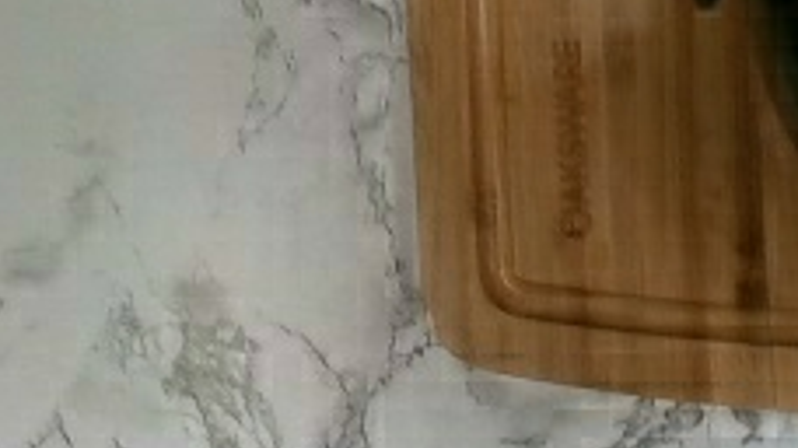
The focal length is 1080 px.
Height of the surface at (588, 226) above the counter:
1.9 centimetres
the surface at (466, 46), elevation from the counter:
2.0 centimetres
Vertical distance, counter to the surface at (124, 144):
0.0 centimetres
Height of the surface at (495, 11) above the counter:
1.9 centimetres
